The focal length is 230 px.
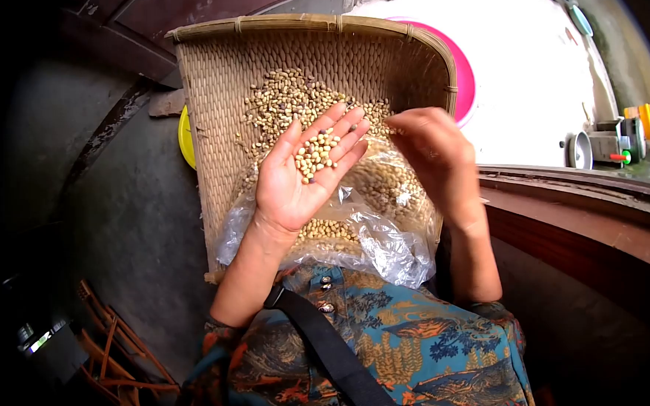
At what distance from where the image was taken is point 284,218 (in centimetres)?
24.9

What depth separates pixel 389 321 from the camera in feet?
0.617

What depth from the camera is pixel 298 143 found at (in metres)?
0.252

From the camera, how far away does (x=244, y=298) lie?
0.269 metres

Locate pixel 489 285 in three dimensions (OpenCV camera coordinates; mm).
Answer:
(230, 116, 245)

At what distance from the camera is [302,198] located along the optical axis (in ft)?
0.835

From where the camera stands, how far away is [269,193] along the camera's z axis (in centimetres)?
23.7

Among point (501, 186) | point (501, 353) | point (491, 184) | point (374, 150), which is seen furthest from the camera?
point (491, 184)

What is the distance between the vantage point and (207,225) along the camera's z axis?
373 mm

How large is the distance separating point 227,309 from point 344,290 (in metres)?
0.165

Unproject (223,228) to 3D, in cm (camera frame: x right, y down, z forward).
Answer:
(-15.1, 3.8, 31.6)

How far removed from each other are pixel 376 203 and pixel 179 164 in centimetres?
88.5

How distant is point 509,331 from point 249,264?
31.1cm

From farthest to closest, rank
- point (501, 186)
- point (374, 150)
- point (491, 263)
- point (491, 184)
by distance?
1. point (491, 184)
2. point (501, 186)
3. point (374, 150)
4. point (491, 263)

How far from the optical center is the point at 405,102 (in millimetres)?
331

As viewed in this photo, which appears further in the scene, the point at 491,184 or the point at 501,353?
the point at 491,184

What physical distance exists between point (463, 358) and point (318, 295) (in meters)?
0.172

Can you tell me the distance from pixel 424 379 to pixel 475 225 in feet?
0.536

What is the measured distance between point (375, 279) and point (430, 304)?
70 mm

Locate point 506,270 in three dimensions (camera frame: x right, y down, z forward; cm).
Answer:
(39.7, 14.8, 36.8)

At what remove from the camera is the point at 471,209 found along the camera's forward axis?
19.5cm

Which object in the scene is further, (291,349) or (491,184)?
(491,184)
